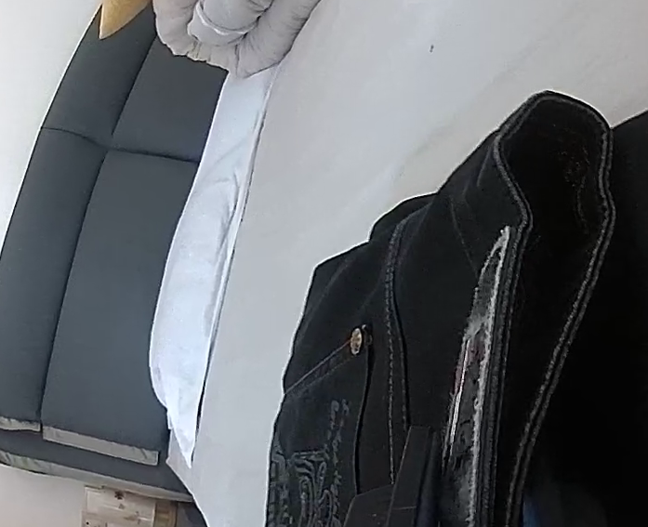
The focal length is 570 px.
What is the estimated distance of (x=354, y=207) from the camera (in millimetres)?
478

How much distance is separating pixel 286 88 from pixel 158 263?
995mm

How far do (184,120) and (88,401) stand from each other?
3.326 feet

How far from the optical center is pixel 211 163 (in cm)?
166.2

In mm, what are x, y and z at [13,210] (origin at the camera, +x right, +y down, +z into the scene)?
(-1170, -212, 1919)

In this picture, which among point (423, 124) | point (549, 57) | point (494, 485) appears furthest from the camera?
point (423, 124)

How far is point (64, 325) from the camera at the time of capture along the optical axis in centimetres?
187.0

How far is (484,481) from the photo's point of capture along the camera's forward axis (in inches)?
3.60

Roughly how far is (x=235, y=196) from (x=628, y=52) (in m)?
1.331

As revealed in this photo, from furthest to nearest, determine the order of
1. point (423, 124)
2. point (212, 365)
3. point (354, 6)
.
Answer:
point (212, 365) → point (354, 6) → point (423, 124)

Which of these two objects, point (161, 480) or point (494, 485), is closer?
point (494, 485)

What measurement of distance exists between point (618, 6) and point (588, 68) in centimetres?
3.1

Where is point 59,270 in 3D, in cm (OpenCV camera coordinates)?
(-95.3, 0.4, 191.1)

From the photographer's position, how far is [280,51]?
133.9 cm

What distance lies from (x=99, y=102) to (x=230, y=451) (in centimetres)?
161.5

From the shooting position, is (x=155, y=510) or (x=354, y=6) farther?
(x=155, y=510)

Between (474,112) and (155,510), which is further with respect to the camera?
(155,510)

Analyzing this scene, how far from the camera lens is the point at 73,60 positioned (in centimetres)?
196.9

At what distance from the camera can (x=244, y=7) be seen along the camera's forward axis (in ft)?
3.862

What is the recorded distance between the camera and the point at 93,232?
1934 millimetres

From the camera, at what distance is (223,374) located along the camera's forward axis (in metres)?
0.997

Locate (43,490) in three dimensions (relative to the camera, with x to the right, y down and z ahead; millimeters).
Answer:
(-1071, 760, 1811)

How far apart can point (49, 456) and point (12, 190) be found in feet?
3.169
